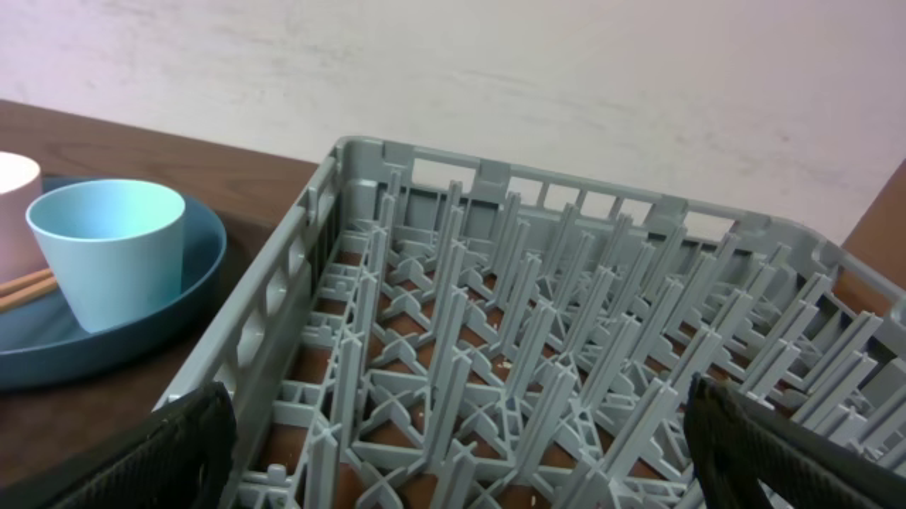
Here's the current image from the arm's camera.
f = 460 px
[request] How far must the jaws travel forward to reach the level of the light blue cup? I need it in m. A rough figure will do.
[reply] 0.20
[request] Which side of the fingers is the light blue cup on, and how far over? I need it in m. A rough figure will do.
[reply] left 0.22
